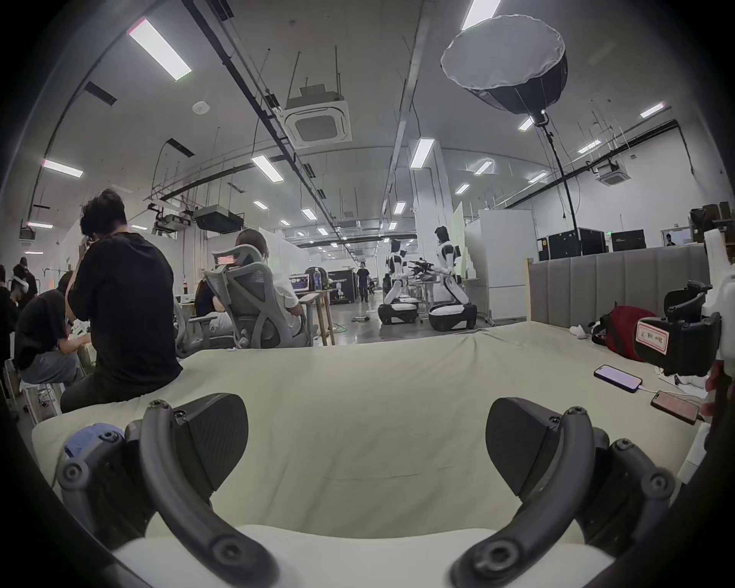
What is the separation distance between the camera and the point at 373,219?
298.87 inches

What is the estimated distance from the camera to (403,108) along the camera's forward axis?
10.793 ft

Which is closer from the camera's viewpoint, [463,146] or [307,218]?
[463,146]

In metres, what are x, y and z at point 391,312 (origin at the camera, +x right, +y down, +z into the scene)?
(0.403, 0.316, 3.834)

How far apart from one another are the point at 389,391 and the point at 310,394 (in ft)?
0.734

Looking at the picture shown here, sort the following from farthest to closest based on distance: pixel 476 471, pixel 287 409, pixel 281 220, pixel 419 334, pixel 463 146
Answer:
pixel 281 220, pixel 463 146, pixel 419 334, pixel 287 409, pixel 476 471

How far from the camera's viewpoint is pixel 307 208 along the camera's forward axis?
7.034m

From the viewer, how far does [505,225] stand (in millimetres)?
2833

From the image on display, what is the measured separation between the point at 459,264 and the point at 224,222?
6.557 m

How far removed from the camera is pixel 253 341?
3.735ft

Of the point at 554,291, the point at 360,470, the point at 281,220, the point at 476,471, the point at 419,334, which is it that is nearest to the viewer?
the point at 476,471

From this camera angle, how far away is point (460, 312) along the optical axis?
287.4cm

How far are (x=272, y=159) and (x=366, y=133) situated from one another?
2585 millimetres

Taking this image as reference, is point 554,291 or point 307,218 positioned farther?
point 307,218

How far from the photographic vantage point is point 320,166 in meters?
6.036

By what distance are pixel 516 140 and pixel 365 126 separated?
4568 millimetres

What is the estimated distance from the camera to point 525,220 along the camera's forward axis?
2.759 meters

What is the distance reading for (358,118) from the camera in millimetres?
4121

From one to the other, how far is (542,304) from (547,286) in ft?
0.369

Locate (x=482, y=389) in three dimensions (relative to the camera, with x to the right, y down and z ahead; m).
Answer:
(0.299, 0.247, 0.486)

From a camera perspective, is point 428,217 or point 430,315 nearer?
point 430,315

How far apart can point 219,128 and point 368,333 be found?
5.802 m

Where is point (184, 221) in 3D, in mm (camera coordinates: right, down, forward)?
(-5858, -2336, 5072)
